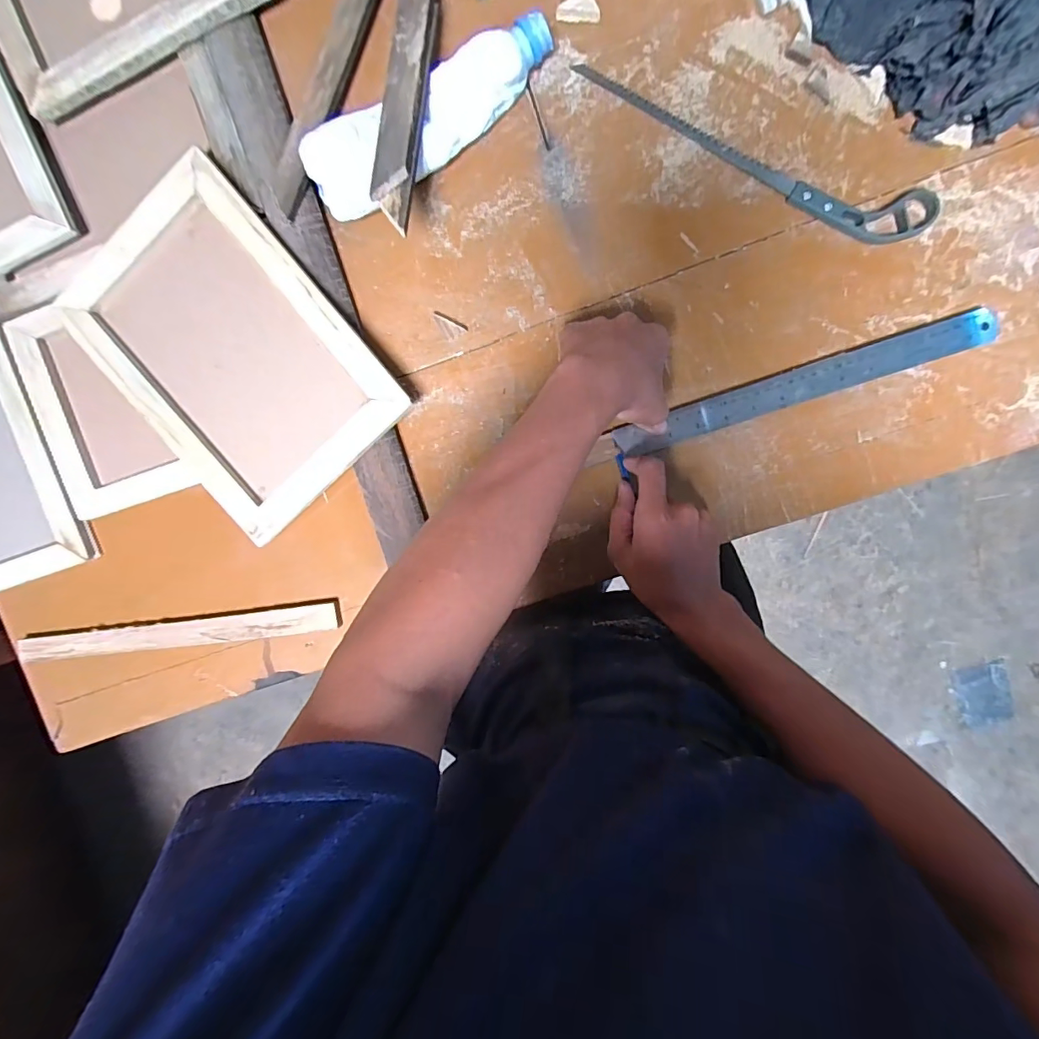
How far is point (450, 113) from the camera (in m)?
0.39
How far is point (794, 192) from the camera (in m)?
0.41
